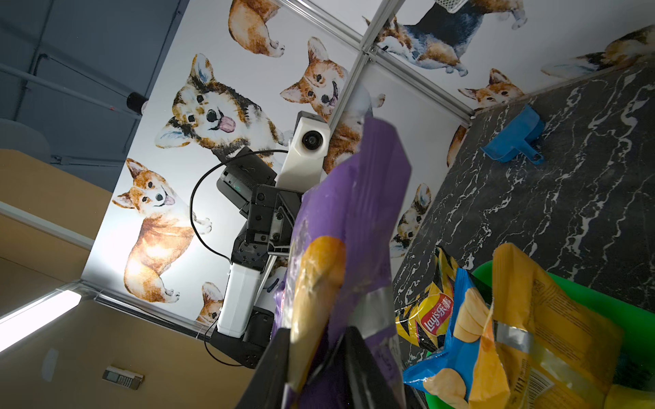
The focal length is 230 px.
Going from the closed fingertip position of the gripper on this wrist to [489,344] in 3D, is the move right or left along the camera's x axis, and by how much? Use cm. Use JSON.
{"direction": "right", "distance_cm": 16.3}

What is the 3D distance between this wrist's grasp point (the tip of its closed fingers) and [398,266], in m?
0.84

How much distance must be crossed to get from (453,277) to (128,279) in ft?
3.06

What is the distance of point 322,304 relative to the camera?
7.8 cm

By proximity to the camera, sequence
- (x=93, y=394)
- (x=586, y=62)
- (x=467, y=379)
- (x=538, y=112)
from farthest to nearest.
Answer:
(x=93, y=394) > (x=538, y=112) > (x=586, y=62) > (x=467, y=379)

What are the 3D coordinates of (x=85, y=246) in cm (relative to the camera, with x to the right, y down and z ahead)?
(-94.3, 15.0, 92.7)

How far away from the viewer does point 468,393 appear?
260 mm

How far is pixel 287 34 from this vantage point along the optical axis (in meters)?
0.72

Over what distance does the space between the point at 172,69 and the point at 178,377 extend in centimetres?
110.4

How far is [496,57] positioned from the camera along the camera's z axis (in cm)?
56.3

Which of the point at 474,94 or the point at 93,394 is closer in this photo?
the point at 474,94

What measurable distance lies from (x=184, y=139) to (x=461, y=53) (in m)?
0.83

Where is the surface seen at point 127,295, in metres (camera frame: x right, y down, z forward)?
(-0.630, 0.272, 0.757)

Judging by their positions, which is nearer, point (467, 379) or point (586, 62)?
point (467, 379)

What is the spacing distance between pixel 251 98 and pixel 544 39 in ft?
2.39

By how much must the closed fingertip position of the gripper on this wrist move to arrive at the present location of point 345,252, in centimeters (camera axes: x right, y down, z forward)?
(0.9, -3.5, -1.3)

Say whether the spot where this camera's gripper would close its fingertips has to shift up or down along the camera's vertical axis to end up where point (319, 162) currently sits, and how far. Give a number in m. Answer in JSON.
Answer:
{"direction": "up", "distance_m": 0.098}

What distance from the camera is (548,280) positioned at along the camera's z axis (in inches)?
8.62

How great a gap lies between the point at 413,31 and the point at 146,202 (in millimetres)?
918

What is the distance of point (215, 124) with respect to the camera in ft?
2.39

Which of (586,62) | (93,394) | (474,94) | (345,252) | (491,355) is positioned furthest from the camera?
(93,394)

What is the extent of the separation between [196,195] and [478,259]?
0.81 m

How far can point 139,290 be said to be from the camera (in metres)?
0.76

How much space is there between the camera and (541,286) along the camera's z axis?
0.717 ft

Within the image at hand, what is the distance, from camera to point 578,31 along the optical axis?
1.424ft

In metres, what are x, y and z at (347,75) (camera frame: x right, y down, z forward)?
(0.097, -0.409, 0.760)
